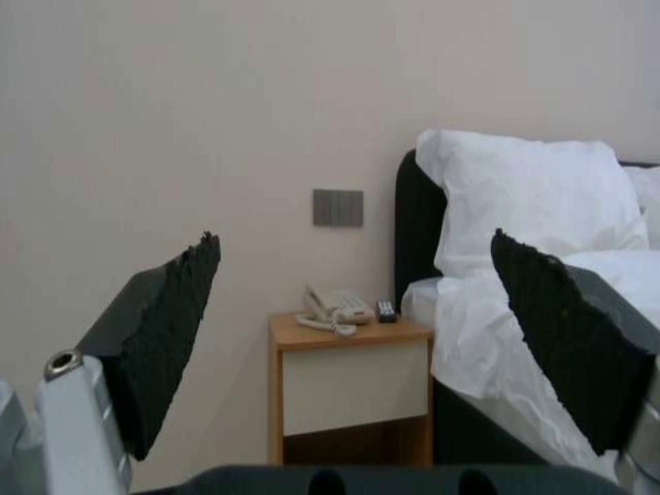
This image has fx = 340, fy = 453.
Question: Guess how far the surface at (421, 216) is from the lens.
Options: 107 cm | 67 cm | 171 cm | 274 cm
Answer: 107 cm

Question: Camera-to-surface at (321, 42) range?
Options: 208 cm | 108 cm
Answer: 108 cm

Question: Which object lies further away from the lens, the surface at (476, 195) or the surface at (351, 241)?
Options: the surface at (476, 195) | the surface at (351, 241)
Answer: the surface at (351, 241)

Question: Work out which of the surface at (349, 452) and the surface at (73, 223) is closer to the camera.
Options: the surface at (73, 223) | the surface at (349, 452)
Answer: the surface at (73, 223)

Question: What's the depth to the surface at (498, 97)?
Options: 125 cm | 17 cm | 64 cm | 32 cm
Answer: 125 cm

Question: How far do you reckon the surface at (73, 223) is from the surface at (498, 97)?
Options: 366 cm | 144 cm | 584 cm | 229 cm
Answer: 144 cm

